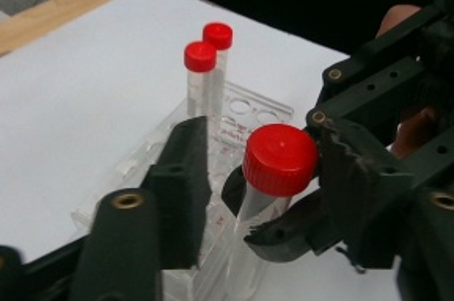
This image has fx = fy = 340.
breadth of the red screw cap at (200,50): 0.020 m.
